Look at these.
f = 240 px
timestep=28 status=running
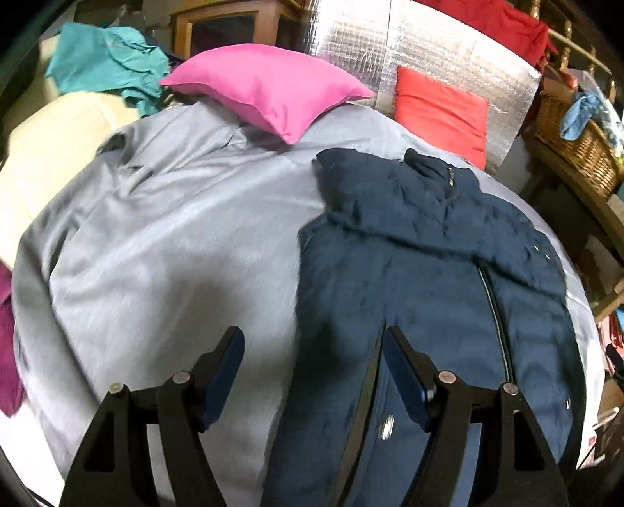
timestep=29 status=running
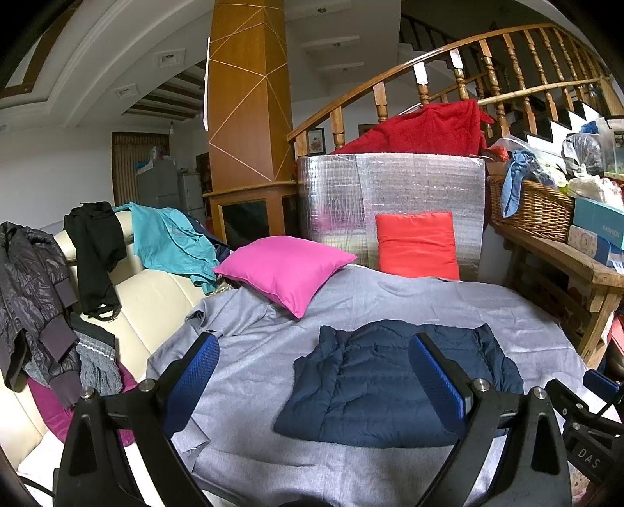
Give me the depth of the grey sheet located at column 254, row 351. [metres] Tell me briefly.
0.594 metres from the camera.
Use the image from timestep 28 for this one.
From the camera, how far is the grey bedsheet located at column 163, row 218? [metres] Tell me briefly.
Estimated at 0.256 metres.
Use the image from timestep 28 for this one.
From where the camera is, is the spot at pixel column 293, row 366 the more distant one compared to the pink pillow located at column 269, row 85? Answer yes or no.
no
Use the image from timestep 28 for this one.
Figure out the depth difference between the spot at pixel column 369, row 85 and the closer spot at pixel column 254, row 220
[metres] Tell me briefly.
0.470 metres behind.
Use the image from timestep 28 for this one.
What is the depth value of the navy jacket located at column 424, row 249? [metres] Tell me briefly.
About 0.254 metres from the camera.
